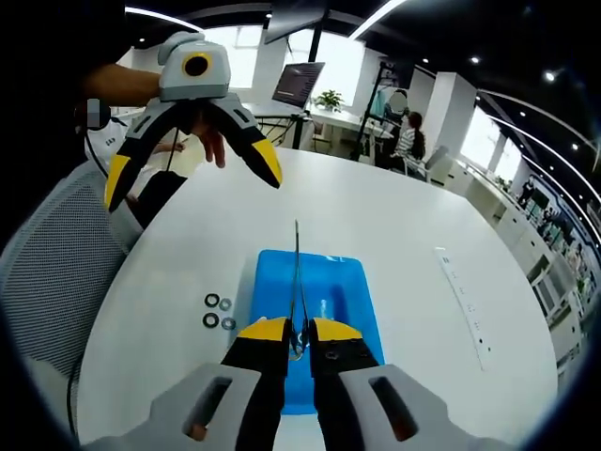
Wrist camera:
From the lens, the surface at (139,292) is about 7.3 inches away.
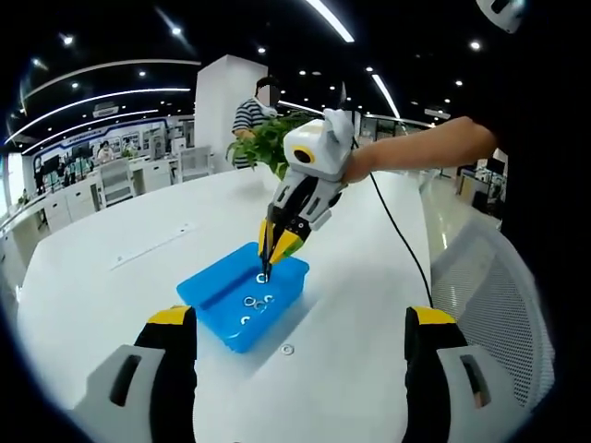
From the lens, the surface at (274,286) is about 12.3 inches away.
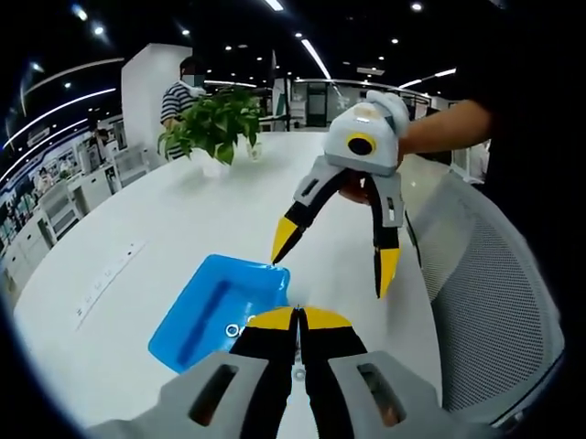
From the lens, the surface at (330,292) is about 10.4 inches away.
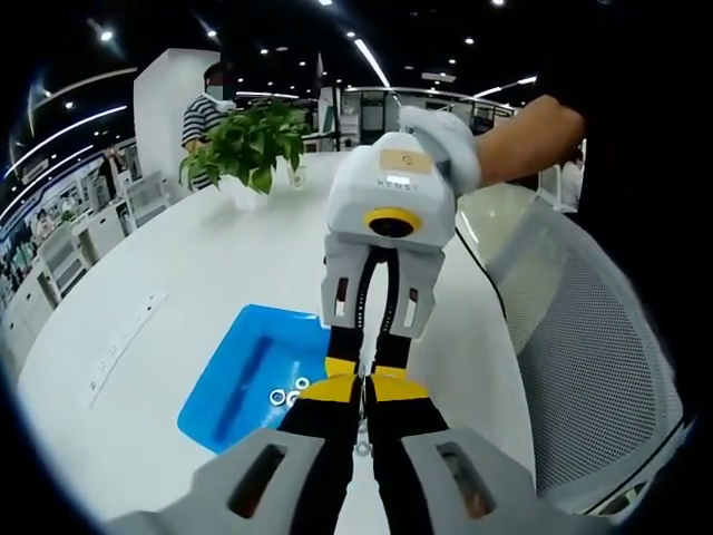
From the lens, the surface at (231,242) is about 19.2 inches away.
